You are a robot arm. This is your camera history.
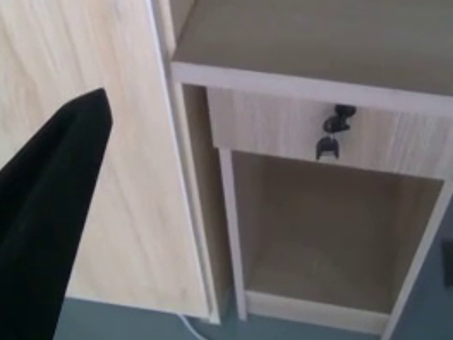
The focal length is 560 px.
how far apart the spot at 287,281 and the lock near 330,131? 49.4 centimeters
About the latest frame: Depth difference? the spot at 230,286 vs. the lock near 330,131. 48.9 centimeters
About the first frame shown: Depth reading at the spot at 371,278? 96.7 centimeters
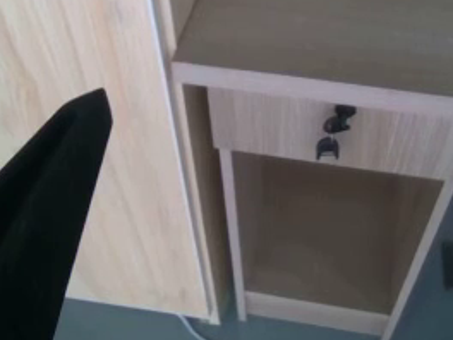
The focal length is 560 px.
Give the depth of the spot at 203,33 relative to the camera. 55.4 centimeters
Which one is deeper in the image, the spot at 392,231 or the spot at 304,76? the spot at 392,231
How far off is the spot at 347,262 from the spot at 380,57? 54.3 centimeters
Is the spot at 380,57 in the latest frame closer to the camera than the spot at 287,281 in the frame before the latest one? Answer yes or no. yes
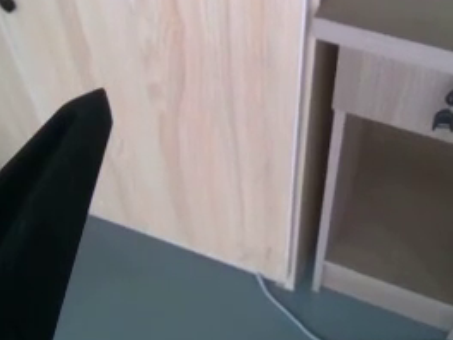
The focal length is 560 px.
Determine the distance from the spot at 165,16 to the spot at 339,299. 66.5 centimeters
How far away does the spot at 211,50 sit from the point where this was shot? 65.0 centimeters
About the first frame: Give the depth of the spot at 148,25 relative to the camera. 49.9 centimeters
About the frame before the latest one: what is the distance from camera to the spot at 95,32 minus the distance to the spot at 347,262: -47.0 centimeters
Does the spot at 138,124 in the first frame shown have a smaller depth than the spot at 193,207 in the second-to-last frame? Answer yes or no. yes
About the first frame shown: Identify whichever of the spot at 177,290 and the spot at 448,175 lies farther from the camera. the spot at 177,290
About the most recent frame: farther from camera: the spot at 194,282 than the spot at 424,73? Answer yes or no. yes
